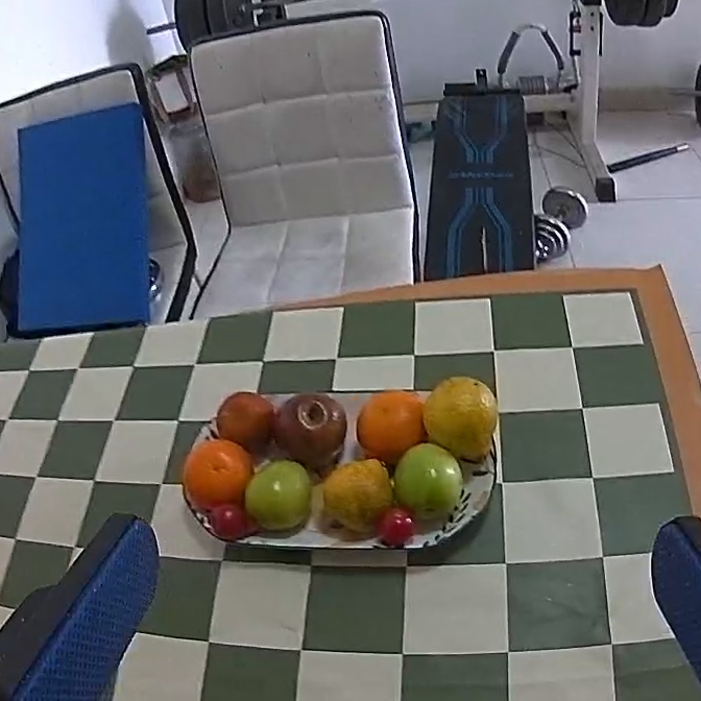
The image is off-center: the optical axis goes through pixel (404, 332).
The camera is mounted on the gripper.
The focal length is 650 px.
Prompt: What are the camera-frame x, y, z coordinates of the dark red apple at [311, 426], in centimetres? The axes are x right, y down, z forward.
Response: (-7.4, 7.0, 52.6)

